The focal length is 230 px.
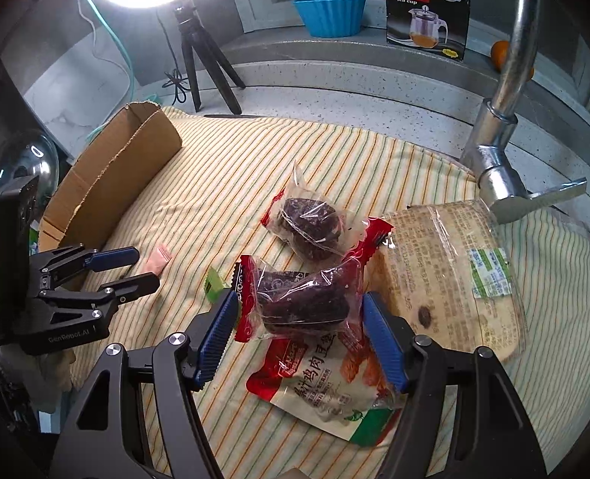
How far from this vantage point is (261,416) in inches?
4.77

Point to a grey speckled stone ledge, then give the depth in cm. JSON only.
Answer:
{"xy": [353, 75], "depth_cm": 26.9}

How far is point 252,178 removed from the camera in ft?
0.672

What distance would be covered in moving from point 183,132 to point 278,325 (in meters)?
0.296

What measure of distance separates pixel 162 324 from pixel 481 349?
0.696ft

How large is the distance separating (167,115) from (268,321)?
410 millimetres

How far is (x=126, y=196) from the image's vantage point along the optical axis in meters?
0.219

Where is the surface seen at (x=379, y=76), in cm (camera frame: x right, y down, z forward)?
(11.9, -23.0, 25.2)

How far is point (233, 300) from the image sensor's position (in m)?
0.109

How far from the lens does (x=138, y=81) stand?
0.449 meters

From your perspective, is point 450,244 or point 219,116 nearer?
point 450,244

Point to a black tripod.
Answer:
(202, 67)

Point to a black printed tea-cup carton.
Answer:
(427, 23)

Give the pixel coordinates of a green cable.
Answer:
(115, 41)

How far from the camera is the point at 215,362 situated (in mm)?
77

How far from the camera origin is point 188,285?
171 mm

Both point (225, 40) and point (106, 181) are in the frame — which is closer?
point (106, 181)

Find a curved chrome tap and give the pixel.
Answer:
[500,146]

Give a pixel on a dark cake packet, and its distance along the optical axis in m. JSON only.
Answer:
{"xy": [300, 301], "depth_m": 0.110}

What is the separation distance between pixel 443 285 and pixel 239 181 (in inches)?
7.28

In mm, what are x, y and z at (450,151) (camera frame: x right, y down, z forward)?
(190, -107, 221)

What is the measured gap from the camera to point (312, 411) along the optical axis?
0.114m
